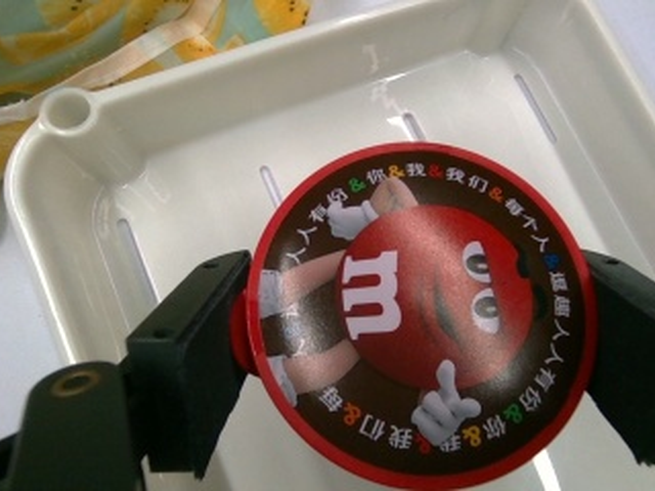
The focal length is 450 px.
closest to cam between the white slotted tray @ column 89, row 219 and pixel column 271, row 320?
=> Of the two, the white slotted tray @ column 89, row 219 and pixel column 271, row 320, the one nearest the camera is pixel column 271, row 320.
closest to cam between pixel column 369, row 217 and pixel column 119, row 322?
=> Of the two, pixel column 369, row 217 and pixel column 119, row 322, the one nearest the camera is pixel column 369, row 217.
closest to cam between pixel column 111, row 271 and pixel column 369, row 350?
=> Of the two, pixel column 111, row 271 and pixel column 369, row 350, the one nearest the camera is pixel column 369, row 350.
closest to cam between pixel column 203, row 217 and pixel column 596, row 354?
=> Of the two, pixel column 203, row 217 and pixel column 596, row 354, the one nearest the camera is pixel column 596, row 354.
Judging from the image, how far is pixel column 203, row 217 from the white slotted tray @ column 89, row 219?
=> distance from pixel column 203, row 217 to the white slotted tray @ column 89, row 219 is roughly 1.5 inches
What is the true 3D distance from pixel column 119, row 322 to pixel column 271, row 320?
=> As the crow flies, pixel column 119, row 322 to pixel column 271, row 320 is 4.0 inches.
